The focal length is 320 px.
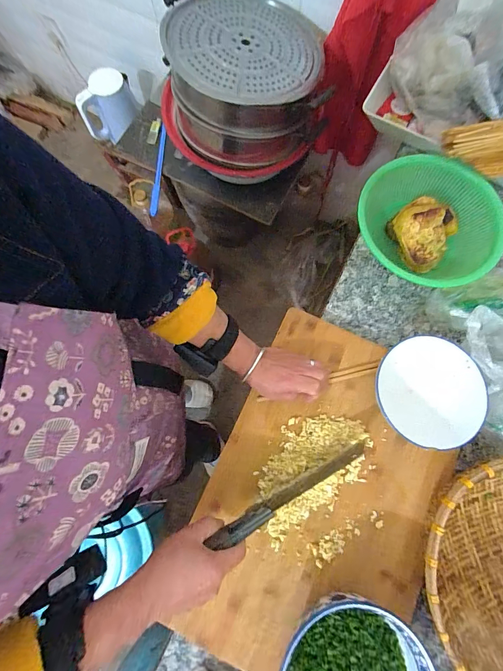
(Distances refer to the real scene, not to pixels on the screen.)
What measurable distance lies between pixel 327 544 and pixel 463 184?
23.40 inches

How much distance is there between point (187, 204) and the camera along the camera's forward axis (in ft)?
3.203

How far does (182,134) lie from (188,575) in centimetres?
78.4

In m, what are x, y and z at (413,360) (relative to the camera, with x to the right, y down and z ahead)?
(0.243, 0.031, 0.475)

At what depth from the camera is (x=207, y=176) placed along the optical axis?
31.39 inches

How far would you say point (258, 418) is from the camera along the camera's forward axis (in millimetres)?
507

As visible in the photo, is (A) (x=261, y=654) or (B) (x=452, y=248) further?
(B) (x=452, y=248)

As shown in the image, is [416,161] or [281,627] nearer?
[281,627]

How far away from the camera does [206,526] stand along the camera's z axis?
1.299 feet

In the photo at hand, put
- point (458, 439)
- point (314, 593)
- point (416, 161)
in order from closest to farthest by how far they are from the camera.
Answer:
point (458, 439) → point (314, 593) → point (416, 161)

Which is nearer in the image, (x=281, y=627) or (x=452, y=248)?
(x=281, y=627)

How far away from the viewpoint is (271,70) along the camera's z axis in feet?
1.866

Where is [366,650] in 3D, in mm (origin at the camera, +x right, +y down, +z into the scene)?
(134, 356, 402)

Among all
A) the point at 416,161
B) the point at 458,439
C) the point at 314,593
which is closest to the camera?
the point at 458,439

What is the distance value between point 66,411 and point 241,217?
0.739m

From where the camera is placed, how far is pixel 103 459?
28.7 cm

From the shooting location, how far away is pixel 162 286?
372mm

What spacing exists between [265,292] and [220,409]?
48.3 centimetres

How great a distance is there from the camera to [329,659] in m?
0.401

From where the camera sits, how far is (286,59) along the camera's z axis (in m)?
0.589

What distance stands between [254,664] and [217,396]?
0.851 m

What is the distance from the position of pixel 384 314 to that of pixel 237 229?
0.578 metres

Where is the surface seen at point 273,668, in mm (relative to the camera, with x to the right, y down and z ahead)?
(30, 410, 444)
